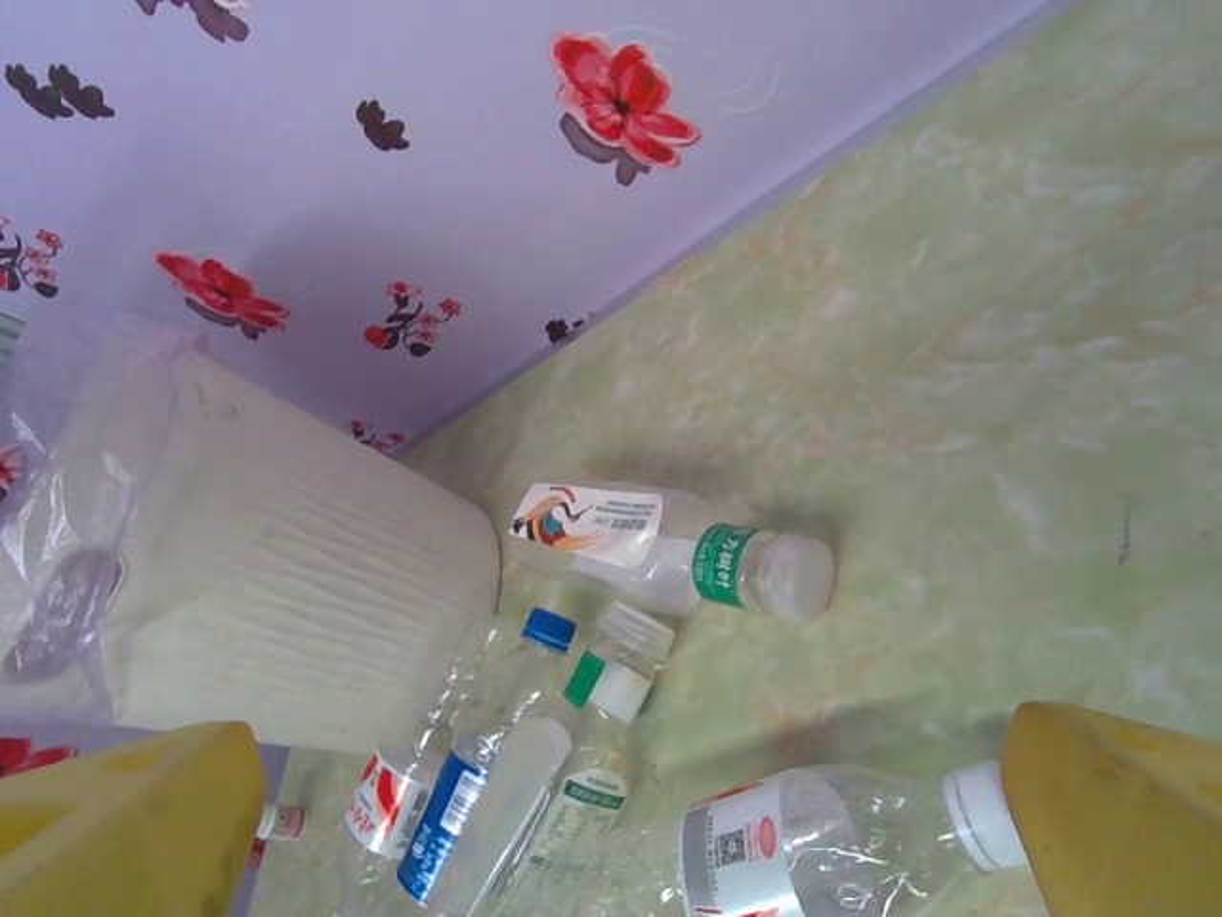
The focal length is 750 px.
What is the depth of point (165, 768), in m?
0.08
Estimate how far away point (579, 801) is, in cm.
36.8
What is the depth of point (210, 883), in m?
0.08
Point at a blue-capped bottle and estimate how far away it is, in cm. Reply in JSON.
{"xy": [510, 682], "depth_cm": 47.5}
